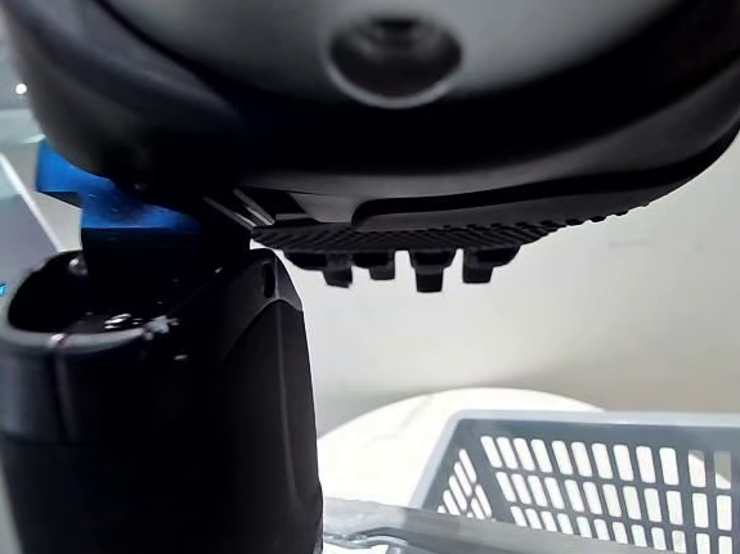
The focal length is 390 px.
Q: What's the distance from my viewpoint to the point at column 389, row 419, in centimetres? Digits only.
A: 61.2
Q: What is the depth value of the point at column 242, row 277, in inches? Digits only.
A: 2.5
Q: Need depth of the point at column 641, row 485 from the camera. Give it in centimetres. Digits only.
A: 29.8
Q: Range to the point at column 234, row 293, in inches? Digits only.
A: 2.4
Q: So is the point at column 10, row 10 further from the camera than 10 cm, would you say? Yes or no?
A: No.
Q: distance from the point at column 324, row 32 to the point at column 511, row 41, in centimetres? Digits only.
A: 2.0
